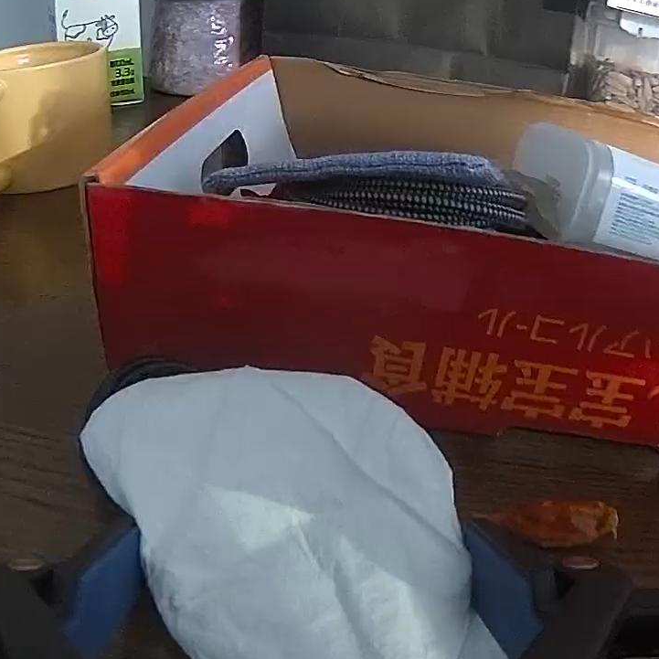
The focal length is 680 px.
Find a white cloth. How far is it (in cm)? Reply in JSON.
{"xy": [307, 568], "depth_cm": 12.9}
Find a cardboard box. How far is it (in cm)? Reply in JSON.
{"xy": [480, 329], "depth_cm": 18.6}
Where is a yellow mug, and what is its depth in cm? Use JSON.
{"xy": [27, 122], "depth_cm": 34.2}
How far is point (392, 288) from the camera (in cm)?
18.3
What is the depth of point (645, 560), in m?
0.171
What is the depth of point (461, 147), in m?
0.375
